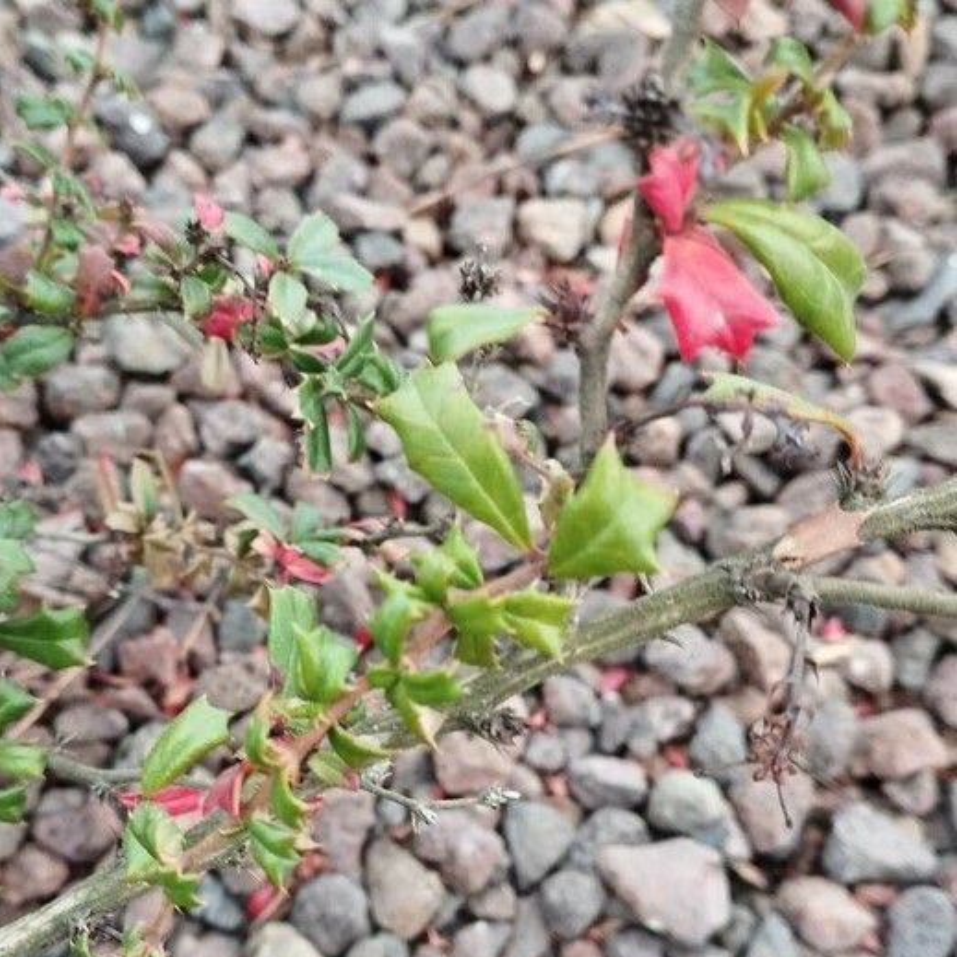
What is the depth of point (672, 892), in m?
0.415
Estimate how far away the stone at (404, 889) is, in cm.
41.9
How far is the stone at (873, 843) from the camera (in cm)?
42.4
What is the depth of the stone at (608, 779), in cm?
44.1
